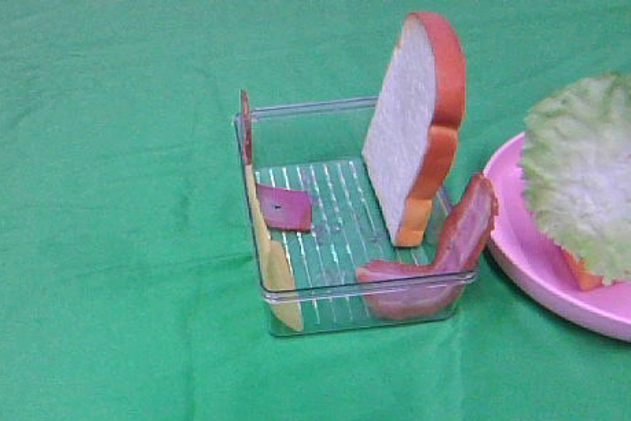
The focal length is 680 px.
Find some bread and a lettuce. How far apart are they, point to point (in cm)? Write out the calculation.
Bread: at (410, 145), depth: about 44.7 cm
Lettuce: at (600, 175), depth: about 41.5 cm
Difference in the image plane: about 10.9 cm
Depth difference = 44.7 - 41.5 = 3.2 cm
Total distance = sqrt(difference in the image plane^2 + depth difference^2) = sqrt(10.9^2 + 3.2^2) = 11.4 cm
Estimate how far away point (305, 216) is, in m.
0.509
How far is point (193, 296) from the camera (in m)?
0.471
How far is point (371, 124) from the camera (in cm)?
52.3
